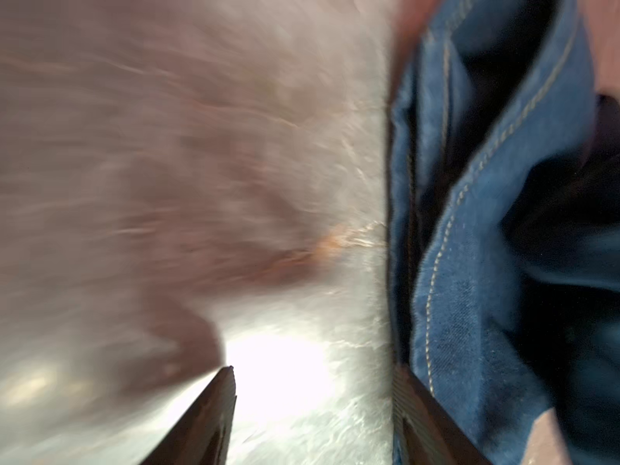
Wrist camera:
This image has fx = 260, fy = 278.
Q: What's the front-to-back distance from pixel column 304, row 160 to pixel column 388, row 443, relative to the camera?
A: ~56 millimeters.
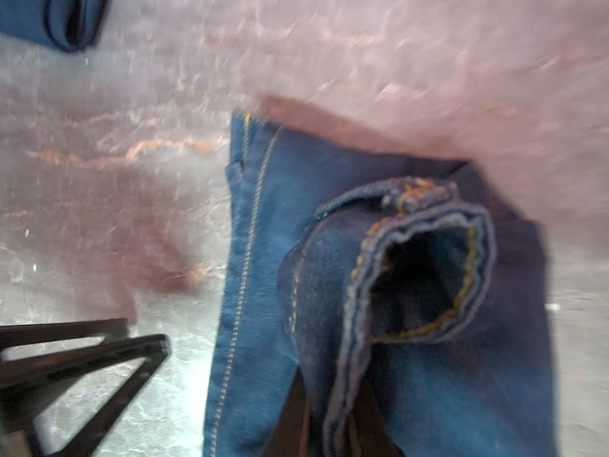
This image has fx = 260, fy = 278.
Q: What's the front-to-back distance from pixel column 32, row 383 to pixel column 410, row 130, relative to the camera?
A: ~78 millimeters.
